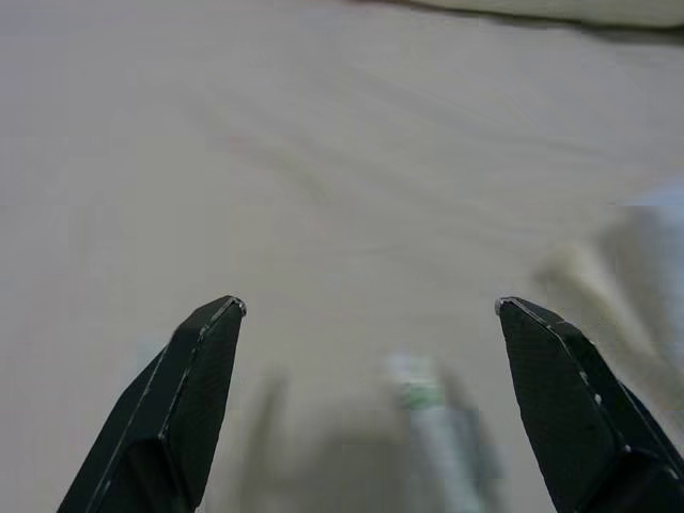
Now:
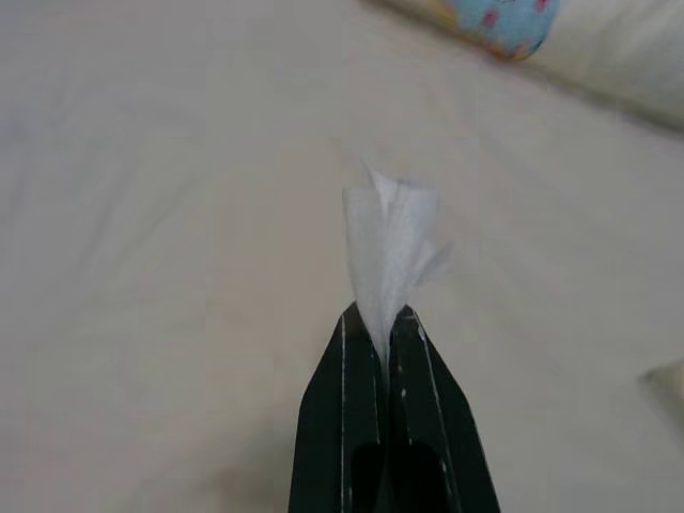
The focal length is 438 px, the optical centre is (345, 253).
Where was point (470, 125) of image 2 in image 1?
[327, 66]
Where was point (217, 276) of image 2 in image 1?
[54, 278]
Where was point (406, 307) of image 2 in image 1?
on the gripper
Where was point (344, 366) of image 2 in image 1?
on the gripper
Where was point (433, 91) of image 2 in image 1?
[285, 43]
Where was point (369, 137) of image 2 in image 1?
[221, 100]
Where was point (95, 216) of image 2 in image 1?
out of view
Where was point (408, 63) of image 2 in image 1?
[257, 24]
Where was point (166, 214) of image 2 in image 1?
out of view
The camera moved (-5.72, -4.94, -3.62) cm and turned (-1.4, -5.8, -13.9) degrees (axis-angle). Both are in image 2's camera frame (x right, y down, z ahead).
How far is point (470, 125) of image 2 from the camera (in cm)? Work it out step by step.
Match in image 1: (327, 66)
Lens distortion: small
Without the rotation = (327, 66) rotated by (1.4, 5.8, 13.9) degrees = (419, 59)
Disparity in y = 59 − 125 = -66 px
Pixels from centre = 59 − 253 = -194 px
Depth = (focal length × move down − pixels from centre × move ahead) / disparity = (438 × (-4.94) − (-194) × (-3.62)) / (-66) = (-2163.72 − 702.28) / (-66) = -2866 / (-66) = 43.4 cm
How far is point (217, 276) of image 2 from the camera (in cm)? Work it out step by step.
Match in image 1: (54, 278)
Lens distortion: small
Without the rotation = (54, 278) rotated by (1.4, 5.8, 13.9) degrees = (117, 205)
Disparity in x = 117 − 217 = -100 px
Pixels from centre = 117 − 345 = -228 px
Depth = (focal length × move right − pixels from centre × move ahead) / disparity = (438 × (-5.72) − (-228) × (-3.62)) / (-100) = (-2505.36 − 825.36) / (-100) = -3330.72 / (-100) = 33.3 cm
